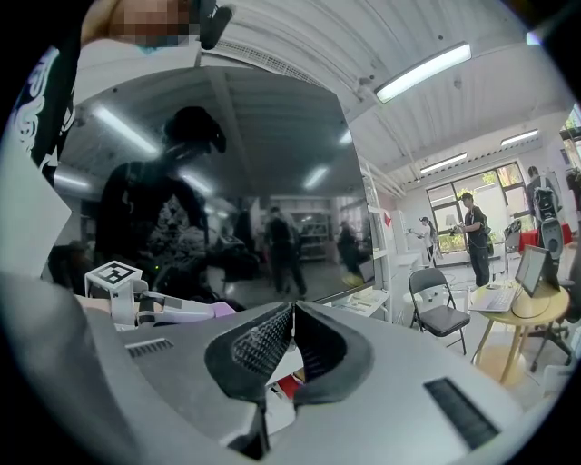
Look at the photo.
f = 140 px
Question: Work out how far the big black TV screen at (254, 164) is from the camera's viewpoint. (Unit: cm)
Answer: Roughly 25.6cm from the viewpoint.

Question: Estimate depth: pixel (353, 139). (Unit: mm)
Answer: 2145mm or so.

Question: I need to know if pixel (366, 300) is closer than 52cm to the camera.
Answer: no

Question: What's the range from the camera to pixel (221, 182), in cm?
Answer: Roughly 23.1cm from the viewpoint.

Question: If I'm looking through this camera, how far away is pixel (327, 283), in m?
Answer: That's 0.295m.

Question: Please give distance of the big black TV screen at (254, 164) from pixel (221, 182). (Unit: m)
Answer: Close to 0.075m.

